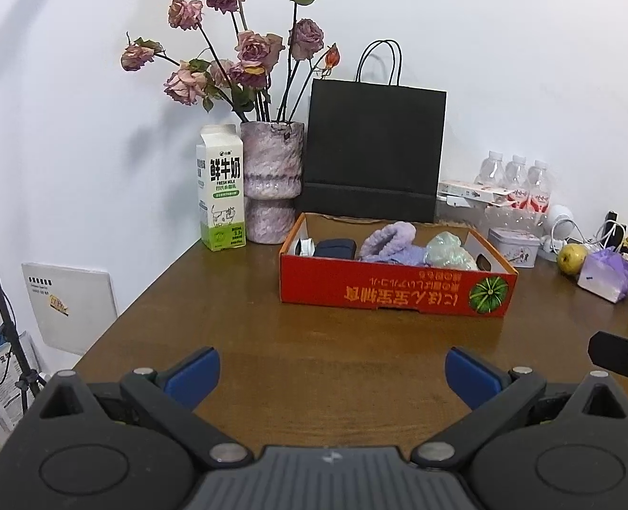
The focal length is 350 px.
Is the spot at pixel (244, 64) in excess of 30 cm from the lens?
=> Yes.
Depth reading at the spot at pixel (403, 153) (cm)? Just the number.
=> 60.8
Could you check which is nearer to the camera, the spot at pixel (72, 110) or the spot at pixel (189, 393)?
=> spot at pixel (189, 393)
